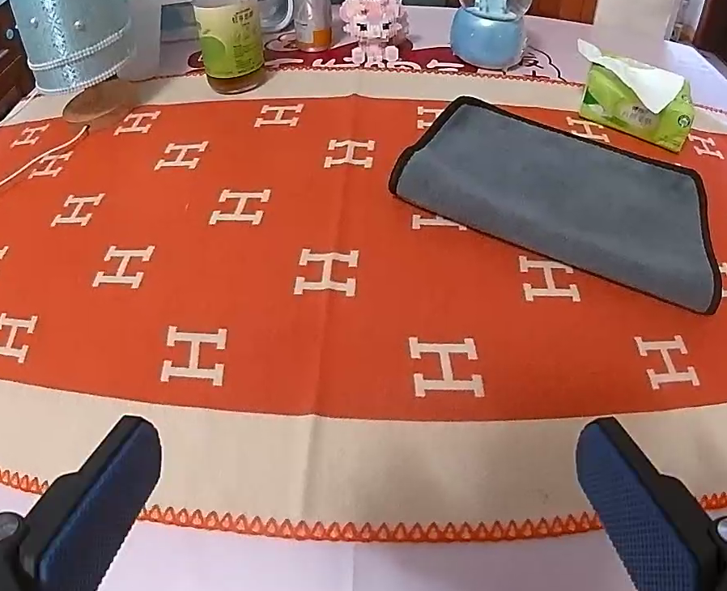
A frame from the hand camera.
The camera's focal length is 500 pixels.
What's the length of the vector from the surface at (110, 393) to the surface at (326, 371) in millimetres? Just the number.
155
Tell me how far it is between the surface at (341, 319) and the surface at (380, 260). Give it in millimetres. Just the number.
62
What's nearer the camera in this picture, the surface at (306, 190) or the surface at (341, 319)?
surface at (341, 319)
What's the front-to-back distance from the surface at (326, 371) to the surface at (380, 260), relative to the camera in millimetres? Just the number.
57
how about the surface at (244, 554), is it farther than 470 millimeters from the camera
Nope.
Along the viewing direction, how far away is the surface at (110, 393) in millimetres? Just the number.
315
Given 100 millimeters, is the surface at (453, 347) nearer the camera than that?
Nope.
